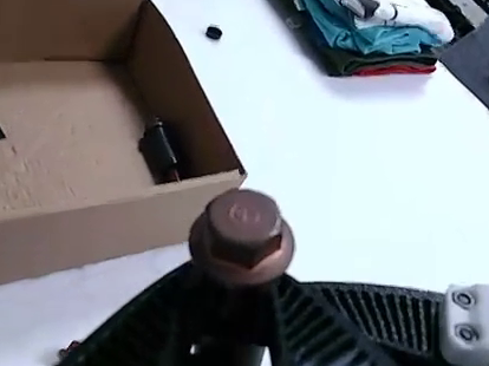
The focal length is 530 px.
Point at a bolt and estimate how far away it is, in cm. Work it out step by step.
Location: (242, 234)
Opposite edges: (204, 210), (285, 271)
Apparent size = √((285 − 204)² + (271 − 210)²) = 101 px
Physical size ≈ 2.2 cm
Depth = focal length × physical size / apparent size = 530 × 2.2 / 101 = 11.5 cm
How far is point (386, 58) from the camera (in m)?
0.584
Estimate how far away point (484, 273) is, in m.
0.454
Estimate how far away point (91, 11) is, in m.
0.412
